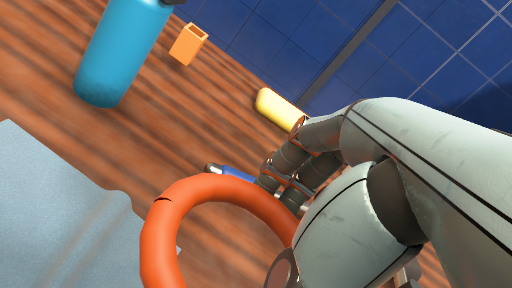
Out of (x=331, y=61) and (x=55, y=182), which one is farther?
(x=331, y=61)

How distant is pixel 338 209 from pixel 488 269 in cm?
4.8

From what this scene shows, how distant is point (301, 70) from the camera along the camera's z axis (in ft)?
8.34

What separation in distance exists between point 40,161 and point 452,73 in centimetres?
248.3

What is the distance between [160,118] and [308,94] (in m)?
2.07

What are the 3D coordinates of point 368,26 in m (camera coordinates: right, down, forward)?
(0.673, -0.703, 2.327)

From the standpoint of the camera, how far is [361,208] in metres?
0.10

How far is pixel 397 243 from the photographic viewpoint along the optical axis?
0.10 meters

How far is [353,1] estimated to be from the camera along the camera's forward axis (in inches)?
90.04

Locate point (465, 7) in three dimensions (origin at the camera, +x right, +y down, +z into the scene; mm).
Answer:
(1188, -774, 2206)

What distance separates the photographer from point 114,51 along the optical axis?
49.1 centimetres

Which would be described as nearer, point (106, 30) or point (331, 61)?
point (106, 30)

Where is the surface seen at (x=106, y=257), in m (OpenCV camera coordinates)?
(-0.152, 0.115, 0.395)

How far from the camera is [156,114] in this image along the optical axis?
61.3 cm

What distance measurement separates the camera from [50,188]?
41.1 centimetres

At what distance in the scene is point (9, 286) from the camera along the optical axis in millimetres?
325

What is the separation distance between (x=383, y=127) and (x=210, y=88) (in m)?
0.68

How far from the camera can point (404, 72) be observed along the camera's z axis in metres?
2.44

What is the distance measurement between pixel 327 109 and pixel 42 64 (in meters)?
2.25

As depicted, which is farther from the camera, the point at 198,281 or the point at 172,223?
the point at 198,281

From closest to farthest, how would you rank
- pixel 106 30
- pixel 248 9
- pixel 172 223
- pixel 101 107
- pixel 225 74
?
pixel 172 223 → pixel 106 30 → pixel 101 107 → pixel 225 74 → pixel 248 9

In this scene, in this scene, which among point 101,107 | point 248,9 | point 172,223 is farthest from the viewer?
point 248,9

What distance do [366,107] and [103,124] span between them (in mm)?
460
